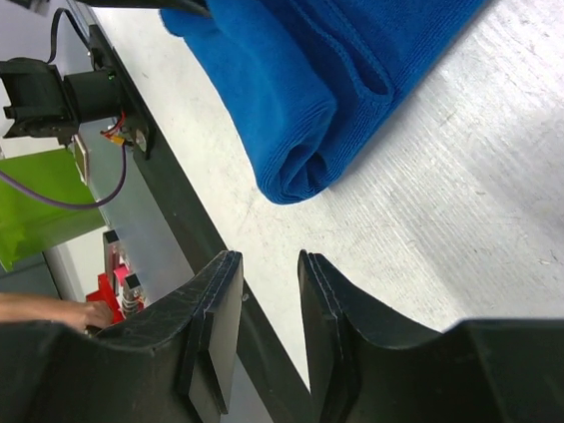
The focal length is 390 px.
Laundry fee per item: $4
Q: Please tell me the depth of the point at (3, 127) as seen from the camera. (in millimeters)
A: 415 millimeters
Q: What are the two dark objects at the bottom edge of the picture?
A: Gripper fingers
Q: Tell me the distance between the camera and the table @ (473, 197). (in millimeters)
A: 177 millimeters
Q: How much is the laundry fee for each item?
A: The laundry fee is $4 per item.
Q: Depth reading at the point at (480, 348) in millimeters?
A: 33 millimeters
Q: Judging from the image, how far is the table @ (473, 197) from the towel @ (354, 37) in millimeters?
A: 93 millimeters
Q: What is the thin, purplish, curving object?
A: It is a cable.
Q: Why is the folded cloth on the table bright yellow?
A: It isn't yellow; it's blue.
